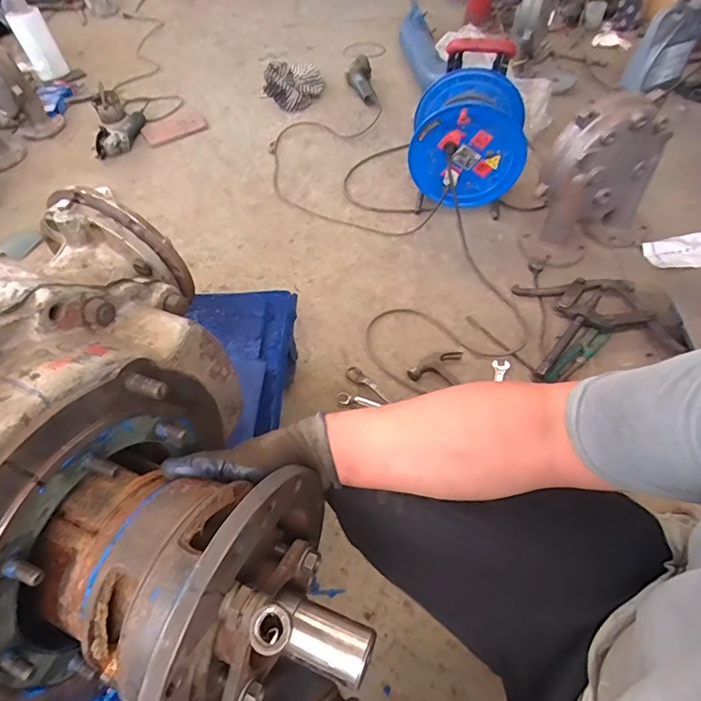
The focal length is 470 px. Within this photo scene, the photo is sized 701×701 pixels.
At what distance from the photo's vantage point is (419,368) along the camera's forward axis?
42.48 inches

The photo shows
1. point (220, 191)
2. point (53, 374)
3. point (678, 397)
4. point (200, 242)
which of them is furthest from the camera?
point (220, 191)

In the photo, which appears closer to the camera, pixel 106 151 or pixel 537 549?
pixel 537 549

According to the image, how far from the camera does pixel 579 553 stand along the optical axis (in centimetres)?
45.1

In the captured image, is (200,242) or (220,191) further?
(220,191)

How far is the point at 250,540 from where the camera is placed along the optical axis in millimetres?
343

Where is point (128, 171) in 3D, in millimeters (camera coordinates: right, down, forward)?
(-770, -621, 1636)

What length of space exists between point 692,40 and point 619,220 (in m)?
1.14

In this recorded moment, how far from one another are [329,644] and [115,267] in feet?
1.71

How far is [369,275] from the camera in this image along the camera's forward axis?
4.185 feet

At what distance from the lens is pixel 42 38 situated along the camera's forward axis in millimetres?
2021

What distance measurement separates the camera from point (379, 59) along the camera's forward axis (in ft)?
6.05

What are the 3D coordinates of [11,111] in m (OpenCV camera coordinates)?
(-1.250, -0.883, 1.739)

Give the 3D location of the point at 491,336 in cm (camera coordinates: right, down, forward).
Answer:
(34.0, -3.4, 113.8)

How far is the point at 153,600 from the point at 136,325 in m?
0.26

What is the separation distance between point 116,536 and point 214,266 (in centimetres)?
103.3

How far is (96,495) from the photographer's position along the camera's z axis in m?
0.40

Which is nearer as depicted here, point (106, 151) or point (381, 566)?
point (381, 566)

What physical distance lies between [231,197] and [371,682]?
4.378 ft

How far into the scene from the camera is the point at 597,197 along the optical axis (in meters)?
1.20

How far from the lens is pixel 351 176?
1.54 metres

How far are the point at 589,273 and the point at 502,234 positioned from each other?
27.3cm

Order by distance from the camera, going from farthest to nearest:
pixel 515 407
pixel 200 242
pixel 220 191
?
1. pixel 220 191
2. pixel 200 242
3. pixel 515 407
